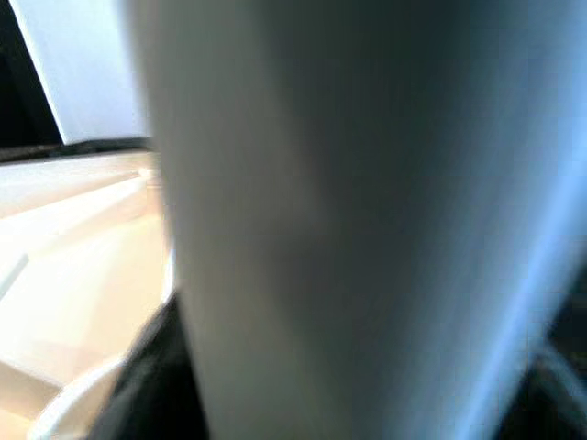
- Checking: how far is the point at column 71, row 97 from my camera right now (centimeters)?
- 53.0 cm
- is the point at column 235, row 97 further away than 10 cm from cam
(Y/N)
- N
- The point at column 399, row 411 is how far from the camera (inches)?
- 2.4 in
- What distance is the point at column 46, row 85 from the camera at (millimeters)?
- 521 mm
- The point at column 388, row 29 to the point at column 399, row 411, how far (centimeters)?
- 5.9 cm
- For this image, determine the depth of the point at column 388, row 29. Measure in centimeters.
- 4.4 cm
